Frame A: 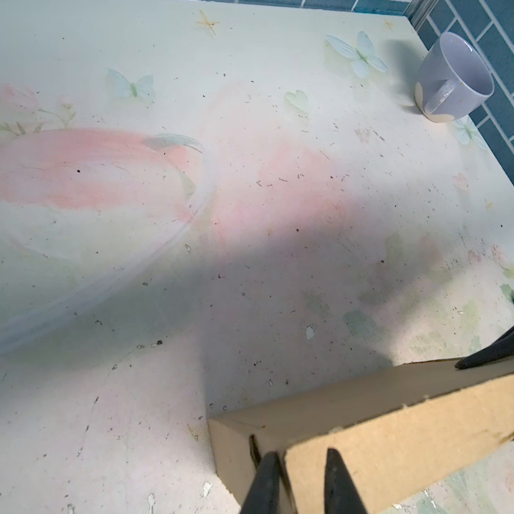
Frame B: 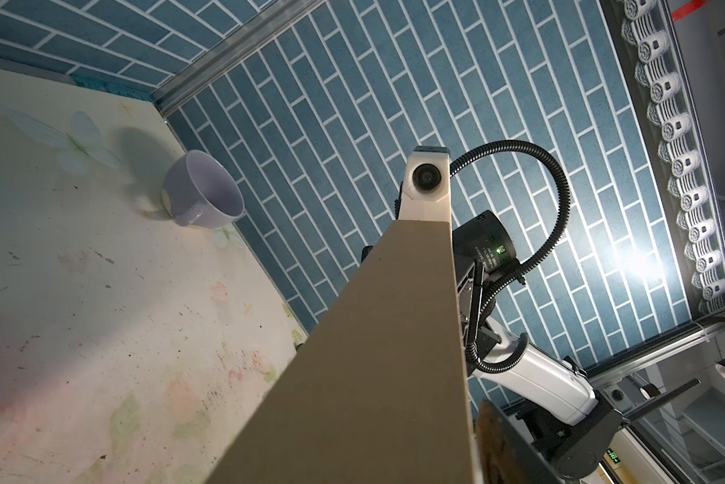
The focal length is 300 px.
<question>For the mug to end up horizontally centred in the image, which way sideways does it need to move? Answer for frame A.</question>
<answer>left</answer>
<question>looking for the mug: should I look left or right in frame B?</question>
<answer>left</answer>
